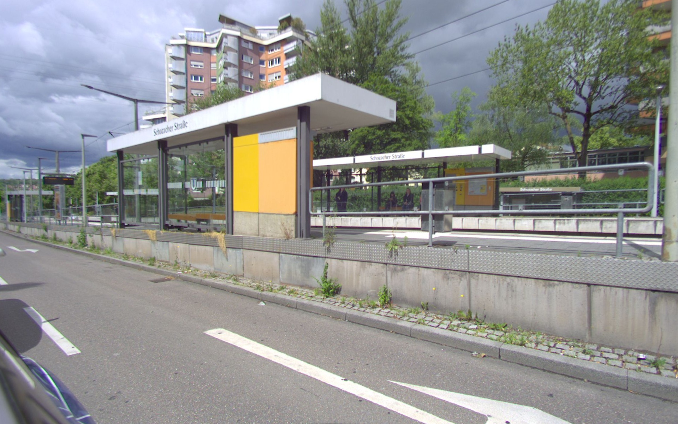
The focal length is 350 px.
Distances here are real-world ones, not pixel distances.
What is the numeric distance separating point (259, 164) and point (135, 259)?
6543 millimetres

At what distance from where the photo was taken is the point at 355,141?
1422 inches

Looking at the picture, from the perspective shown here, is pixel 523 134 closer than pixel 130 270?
No

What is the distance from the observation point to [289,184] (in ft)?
21.1

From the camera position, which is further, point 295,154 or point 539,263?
point 295,154

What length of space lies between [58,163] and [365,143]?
40723 mm

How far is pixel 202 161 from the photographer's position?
60.8 meters

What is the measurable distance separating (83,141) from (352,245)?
15.9 m

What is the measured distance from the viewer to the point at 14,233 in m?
31.3

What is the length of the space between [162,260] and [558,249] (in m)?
9.65

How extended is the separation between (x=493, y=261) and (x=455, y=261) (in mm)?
446

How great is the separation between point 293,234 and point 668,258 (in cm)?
494

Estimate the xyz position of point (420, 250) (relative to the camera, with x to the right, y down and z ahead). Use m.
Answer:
(1.15, 0.52, 4.68)

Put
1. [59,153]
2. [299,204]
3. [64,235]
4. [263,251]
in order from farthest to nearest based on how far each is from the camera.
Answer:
1. [59,153]
2. [64,235]
3. [263,251]
4. [299,204]

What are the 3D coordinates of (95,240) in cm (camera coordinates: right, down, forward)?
(-969, 119, 1433)

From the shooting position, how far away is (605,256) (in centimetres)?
339

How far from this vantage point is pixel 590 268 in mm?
3489

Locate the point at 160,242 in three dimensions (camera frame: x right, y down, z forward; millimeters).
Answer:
(-4979, 893, 10095)

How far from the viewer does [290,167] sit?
644cm

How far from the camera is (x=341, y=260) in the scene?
5.58 meters

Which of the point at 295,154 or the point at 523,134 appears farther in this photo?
the point at 523,134

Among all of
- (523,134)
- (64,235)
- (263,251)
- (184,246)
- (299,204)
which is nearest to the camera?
(299,204)

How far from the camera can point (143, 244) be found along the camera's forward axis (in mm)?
10949
